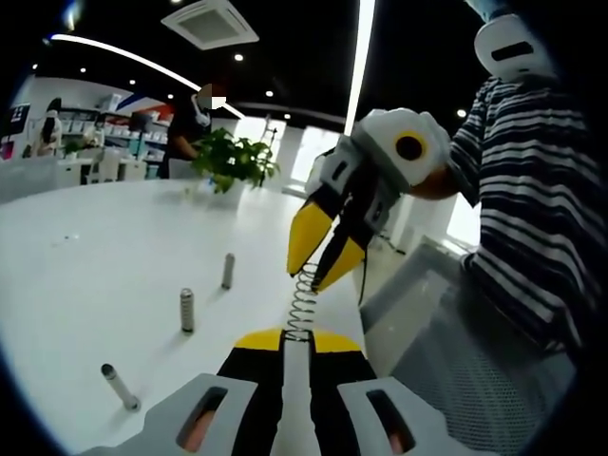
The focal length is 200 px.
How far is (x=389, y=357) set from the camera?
239 mm

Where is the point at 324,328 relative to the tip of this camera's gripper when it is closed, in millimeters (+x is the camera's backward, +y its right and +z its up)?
(-151, 31, -74)

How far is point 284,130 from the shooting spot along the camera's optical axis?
14.944 ft

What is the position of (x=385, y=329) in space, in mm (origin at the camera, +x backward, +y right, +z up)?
(-288, 141, -155)

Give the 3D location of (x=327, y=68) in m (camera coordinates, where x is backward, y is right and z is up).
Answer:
(-2.476, 0.447, 2.779)

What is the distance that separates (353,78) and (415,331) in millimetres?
2864

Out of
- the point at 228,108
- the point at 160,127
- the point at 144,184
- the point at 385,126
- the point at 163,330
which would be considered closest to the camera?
the point at 385,126

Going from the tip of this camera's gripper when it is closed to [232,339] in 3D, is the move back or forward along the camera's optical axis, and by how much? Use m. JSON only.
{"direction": "forward", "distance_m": 0.085}

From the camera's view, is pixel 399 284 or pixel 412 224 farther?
pixel 412 224

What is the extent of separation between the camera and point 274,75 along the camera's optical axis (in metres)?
3.006

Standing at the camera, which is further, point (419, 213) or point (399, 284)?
point (419, 213)

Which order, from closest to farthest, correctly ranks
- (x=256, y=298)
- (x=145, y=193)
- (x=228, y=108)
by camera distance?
(x=256, y=298) < (x=145, y=193) < (x=228, y=108)

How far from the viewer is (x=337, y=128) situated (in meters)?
4.622

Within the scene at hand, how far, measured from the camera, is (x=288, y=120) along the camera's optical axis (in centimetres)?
475.2

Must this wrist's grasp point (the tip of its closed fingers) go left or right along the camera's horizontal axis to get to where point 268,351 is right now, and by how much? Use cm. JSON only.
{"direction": "left", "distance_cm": 1.8}

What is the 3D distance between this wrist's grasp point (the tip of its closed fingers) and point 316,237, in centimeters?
6.0

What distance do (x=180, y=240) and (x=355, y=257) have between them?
1.293 feet

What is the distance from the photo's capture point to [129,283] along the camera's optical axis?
0.209m

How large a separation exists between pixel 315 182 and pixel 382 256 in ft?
12.949

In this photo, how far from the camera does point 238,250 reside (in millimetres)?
439

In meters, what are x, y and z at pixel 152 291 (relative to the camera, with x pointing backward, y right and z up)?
(-0.219, -0.207, -0.077)

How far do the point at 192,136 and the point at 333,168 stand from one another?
144.5cm

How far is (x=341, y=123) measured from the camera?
14.248 feet

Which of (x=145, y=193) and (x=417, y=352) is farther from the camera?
(x=145, y=193)

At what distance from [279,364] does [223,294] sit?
229 millimetres

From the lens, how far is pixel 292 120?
15.528 ft

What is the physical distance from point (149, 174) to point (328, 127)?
465.1 centimetres
